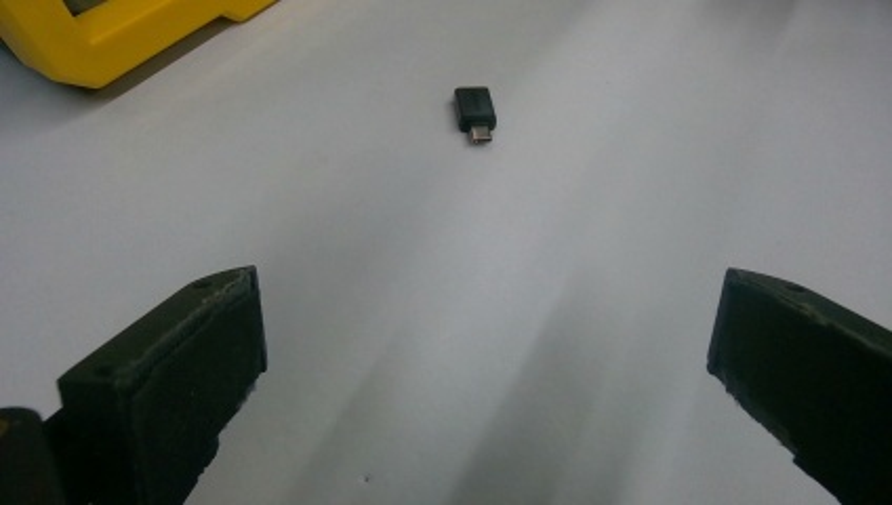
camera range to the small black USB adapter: 18.2 centimetres
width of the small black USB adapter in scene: 1.4 centimetres
